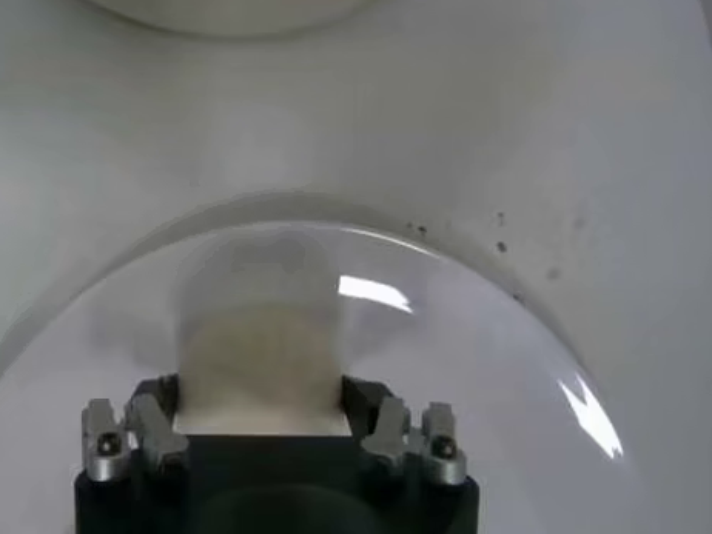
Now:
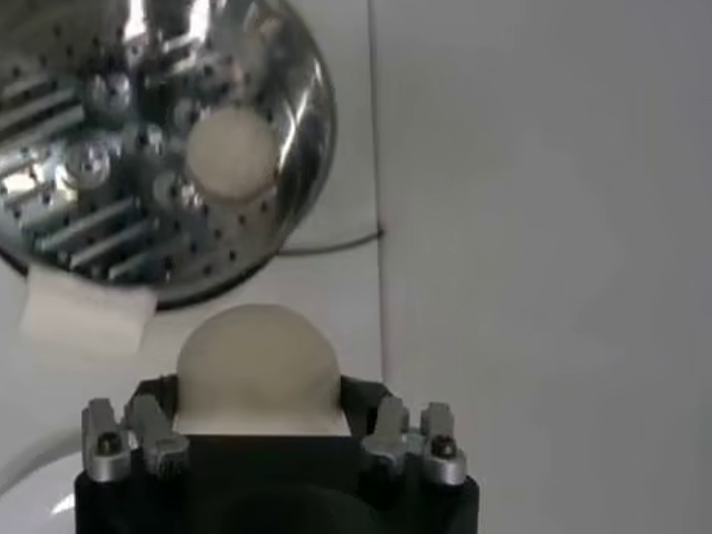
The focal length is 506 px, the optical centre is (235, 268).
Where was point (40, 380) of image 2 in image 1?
[90, 144]
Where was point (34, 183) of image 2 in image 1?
out of view
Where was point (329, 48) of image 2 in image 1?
out of view
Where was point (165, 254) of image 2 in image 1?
out of view
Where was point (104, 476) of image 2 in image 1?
on the gripper
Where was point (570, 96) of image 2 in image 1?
out of view
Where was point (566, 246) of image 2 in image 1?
out of view
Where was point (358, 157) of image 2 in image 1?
out of view
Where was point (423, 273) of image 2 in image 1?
out of view
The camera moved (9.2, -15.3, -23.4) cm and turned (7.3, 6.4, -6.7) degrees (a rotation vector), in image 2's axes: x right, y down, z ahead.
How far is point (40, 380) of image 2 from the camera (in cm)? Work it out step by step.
Match in image 1: (90, 144)
Lens distortion: small
Corrected for the turn = (90, 144) rotated by (-7.3, -6.4, 6.7) degrees = (43, 188)
Shift in y = 188 - 380 = -192 px
Pixels from centre = 188 - 268 = -80 px
Depth = (focal length * move down - pixels from centre * move ahead) / shift = (506 * (-15.3) - (-80) * (-23.4)) / (-192) = (-7741.8 - 1872) / (-192) = -9613.8 / (-192) = 50.1 cm
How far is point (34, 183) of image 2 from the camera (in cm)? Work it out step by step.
Match in image 1: out of view, so can't triangulate
Depth by eye ≈ 40.3 cm
